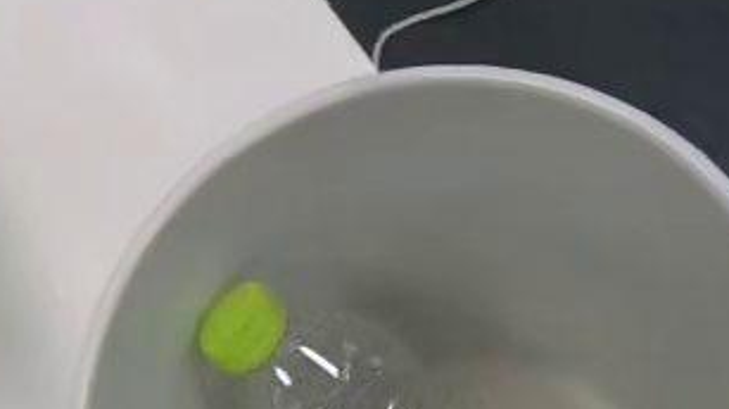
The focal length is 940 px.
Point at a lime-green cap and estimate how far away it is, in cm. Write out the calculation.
Position in the image: (243, 326)
Edge pixels: (209, 362), (275, 296)
Size in the image = √((275 − 209)² + (362 − 296)²) = 93 px
Physical size ≈ 3.4 cm
Depth = focal length × physical size / size in the image = 940 × 3.4 / 93 = 34.4 cm
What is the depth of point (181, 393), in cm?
33.7
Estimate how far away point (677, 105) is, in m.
1.260
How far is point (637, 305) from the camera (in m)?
0.341
